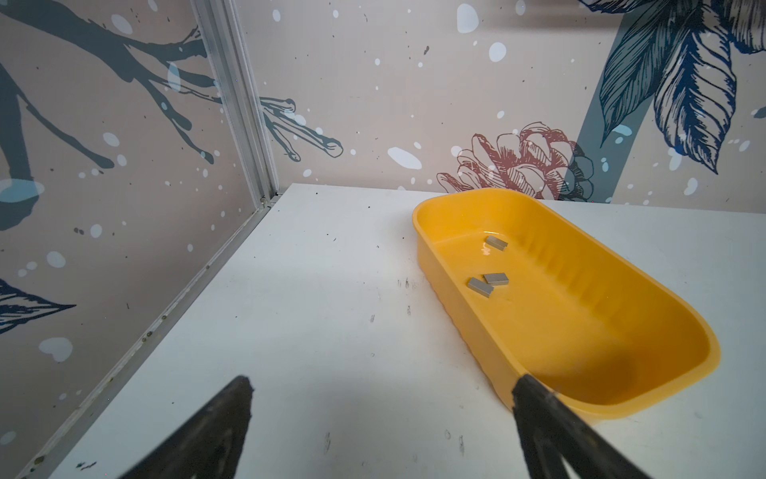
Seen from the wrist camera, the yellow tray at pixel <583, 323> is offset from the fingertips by 8.1 inches right.
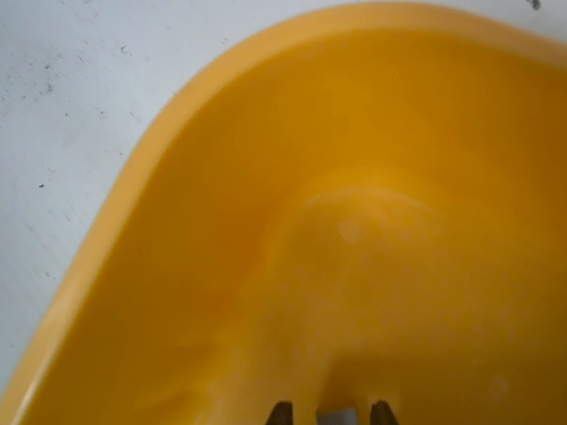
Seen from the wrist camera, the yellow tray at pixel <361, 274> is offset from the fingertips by 0.5 inches right.
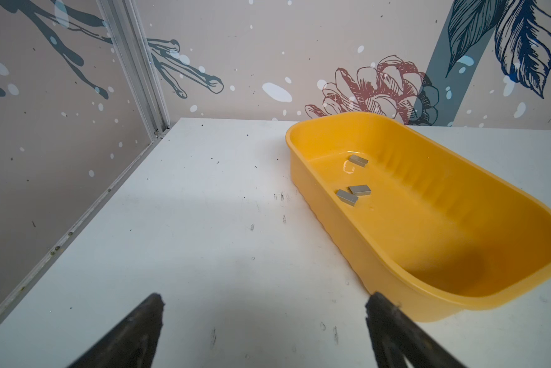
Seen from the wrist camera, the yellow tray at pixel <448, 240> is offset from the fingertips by 7.9 inches right.
